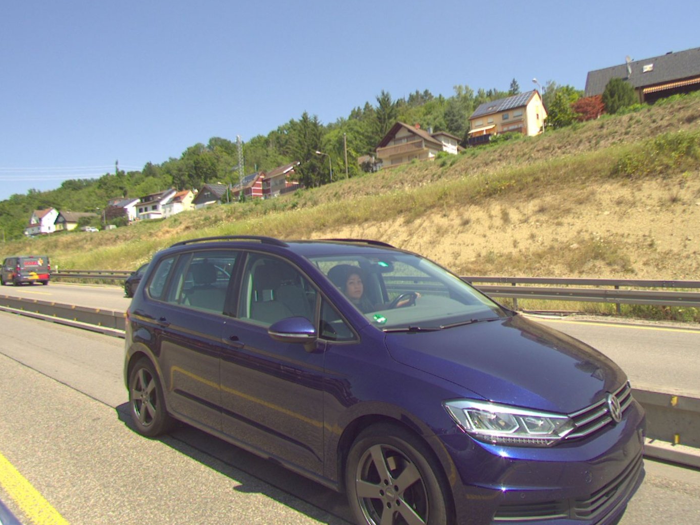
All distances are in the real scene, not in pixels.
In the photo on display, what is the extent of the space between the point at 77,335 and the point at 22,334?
4.45ft

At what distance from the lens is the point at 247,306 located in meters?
5.79

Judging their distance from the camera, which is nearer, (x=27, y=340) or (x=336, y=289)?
(x=336, y=289)

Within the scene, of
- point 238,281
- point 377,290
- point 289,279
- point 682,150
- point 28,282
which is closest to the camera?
point 238,281

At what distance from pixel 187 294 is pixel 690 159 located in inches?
784

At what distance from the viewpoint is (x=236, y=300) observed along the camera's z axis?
5786mm

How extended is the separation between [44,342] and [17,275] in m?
28.5

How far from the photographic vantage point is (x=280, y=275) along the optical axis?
491cm

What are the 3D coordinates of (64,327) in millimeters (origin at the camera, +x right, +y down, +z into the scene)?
(-6608, 1457, 12417)

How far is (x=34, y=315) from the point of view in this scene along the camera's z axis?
14.3 meters

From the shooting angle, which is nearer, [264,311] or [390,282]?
[390,282]

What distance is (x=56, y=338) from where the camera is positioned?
1031 cm

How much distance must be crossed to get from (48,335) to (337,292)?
29.3ft

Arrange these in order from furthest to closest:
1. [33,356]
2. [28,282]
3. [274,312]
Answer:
[28,282], [33,356], [274,312]

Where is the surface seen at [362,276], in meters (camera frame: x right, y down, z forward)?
(0.13, 0.13, 4.67)

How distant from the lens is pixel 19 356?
856 centimetres

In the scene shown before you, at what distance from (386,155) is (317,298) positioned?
236 feet

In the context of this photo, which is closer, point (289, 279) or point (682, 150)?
point (289, 279)

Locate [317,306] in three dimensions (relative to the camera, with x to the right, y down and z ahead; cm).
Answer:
(-29, 40, 480)

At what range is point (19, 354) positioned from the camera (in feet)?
29.0

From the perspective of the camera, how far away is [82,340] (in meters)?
10.1

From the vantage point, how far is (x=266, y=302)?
15.8 ft

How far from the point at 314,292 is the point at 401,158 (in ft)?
236
